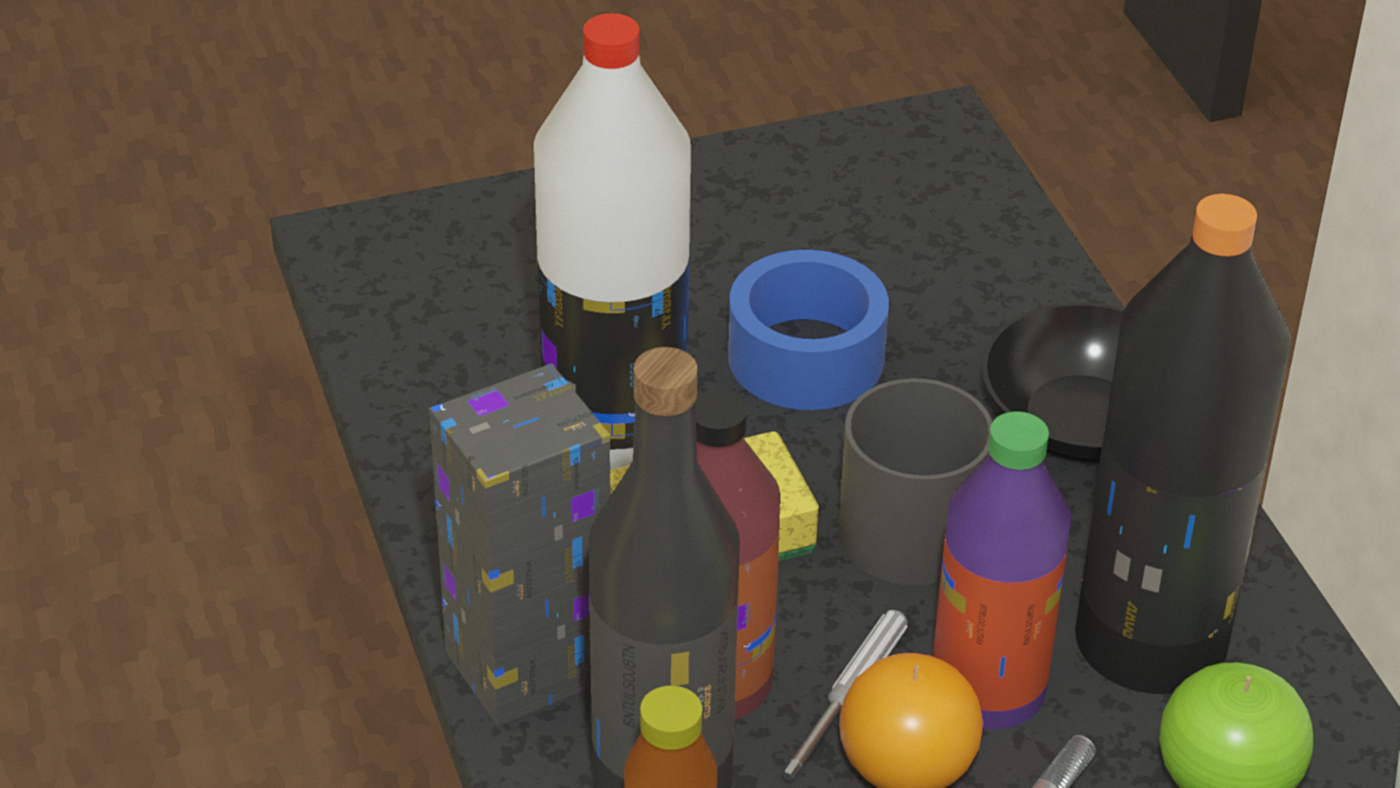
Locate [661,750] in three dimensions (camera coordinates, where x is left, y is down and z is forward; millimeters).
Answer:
(19, 175, 1369)

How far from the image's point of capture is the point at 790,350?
172.3 centimetres

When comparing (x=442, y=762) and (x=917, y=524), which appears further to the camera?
(x=442, y=762)

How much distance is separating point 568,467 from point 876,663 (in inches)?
8.04

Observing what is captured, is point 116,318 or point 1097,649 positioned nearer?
point 1097,649

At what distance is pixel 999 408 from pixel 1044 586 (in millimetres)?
236

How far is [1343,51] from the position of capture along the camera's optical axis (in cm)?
360.7

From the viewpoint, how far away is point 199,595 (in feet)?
9.37

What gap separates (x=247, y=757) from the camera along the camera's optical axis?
269.7 cm

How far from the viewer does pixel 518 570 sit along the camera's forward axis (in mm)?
1483

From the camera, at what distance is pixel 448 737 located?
1.57 m

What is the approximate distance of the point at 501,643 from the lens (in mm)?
1511

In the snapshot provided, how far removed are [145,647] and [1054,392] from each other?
132.4cm

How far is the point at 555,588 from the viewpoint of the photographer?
4.945ft

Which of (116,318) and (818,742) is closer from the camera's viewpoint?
(818,742)

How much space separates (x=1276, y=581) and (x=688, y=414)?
0.48 metres

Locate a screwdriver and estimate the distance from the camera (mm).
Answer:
[859,663], 1574 mm

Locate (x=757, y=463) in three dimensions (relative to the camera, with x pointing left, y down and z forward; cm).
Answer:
(-3.0, 3.7, 147.2)
